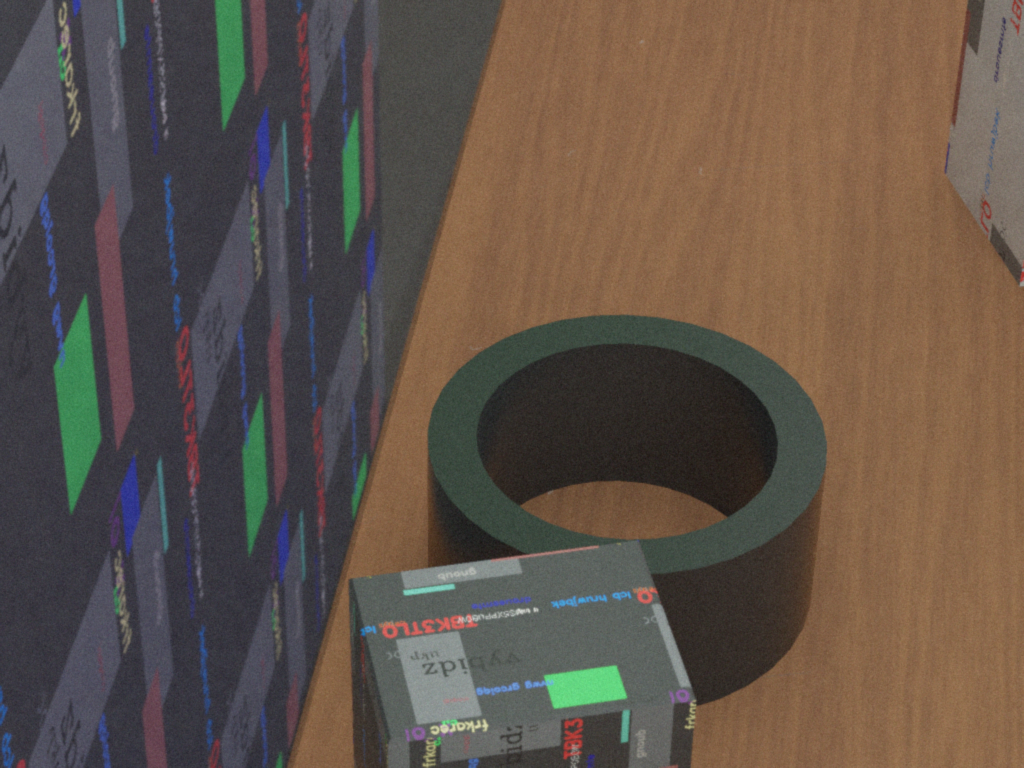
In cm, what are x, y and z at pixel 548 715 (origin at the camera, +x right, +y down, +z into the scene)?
(0.8, 7.0, 59.4)

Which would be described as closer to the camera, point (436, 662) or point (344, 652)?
point (436, 662)

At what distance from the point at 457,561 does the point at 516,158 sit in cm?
22.1

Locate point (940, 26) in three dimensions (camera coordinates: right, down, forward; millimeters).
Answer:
(145, -121, 953)

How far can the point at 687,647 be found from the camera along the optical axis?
690 mm

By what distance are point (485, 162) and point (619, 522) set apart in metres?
0.172

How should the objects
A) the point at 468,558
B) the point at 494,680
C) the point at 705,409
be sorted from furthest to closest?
1. the point at 705,409
2. the point at 468,558
3. the point at 494,680

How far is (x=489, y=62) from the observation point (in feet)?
3.055

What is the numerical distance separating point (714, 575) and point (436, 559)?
7.8cm

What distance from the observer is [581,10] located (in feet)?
3.140

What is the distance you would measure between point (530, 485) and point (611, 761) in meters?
0.165

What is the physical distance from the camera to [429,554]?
2.379ft

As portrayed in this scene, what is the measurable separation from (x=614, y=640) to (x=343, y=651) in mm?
126

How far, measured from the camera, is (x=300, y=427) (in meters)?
1.870

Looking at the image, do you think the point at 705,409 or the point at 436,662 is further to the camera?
the point at 705,409

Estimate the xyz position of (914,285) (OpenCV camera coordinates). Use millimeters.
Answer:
(120, -29, 841)

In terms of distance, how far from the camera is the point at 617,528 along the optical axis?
75.5 cm

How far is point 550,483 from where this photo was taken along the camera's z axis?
0.765m

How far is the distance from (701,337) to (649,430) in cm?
3.2

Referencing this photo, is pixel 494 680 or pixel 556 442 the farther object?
pixel 556 442

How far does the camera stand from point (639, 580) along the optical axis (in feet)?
2.054

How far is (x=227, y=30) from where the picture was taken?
1.521 metres

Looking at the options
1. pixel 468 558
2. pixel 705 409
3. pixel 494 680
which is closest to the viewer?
pixel 494 680
